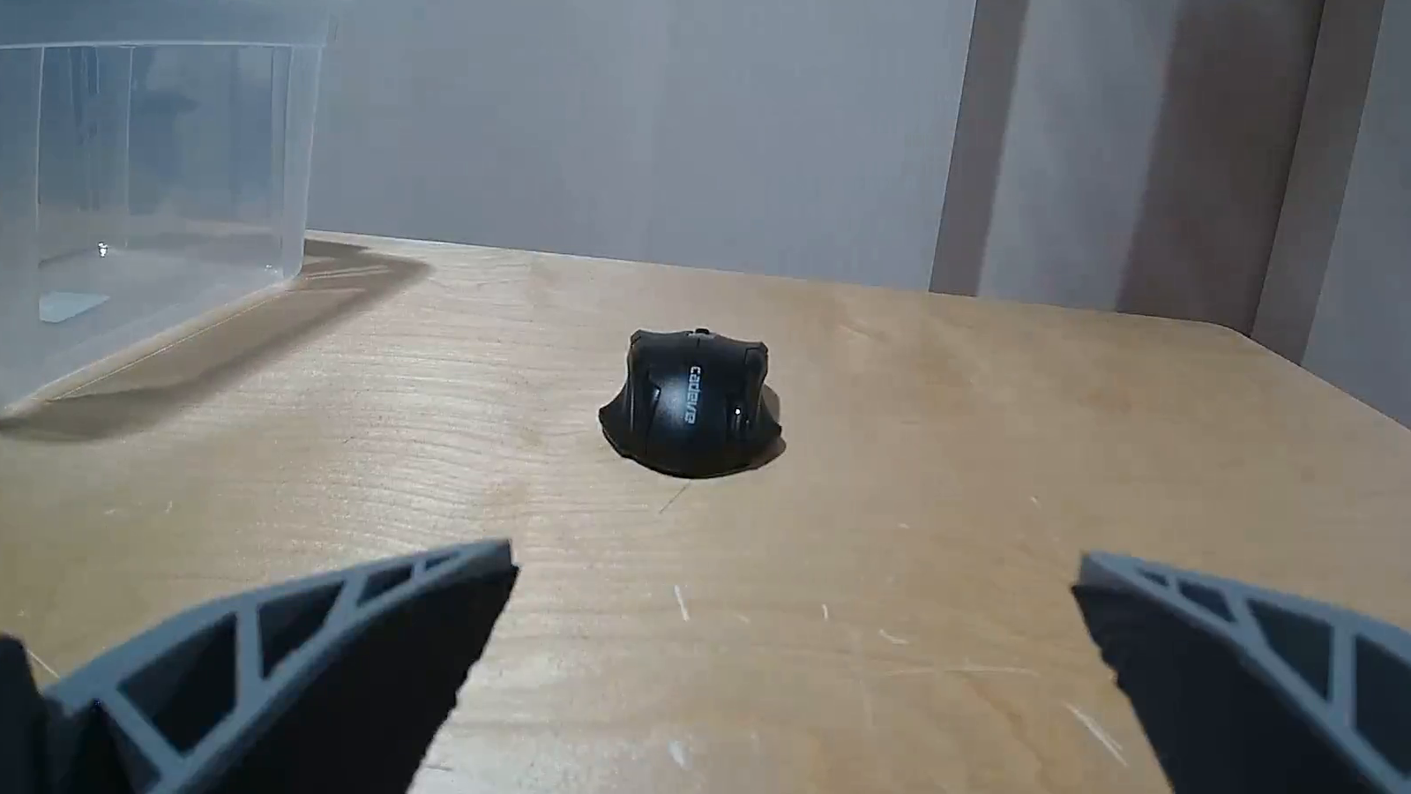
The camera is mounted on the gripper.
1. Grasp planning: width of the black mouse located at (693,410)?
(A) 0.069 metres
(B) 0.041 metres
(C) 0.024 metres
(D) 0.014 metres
(A)
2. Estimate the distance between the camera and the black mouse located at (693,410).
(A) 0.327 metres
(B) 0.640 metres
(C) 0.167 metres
(A)
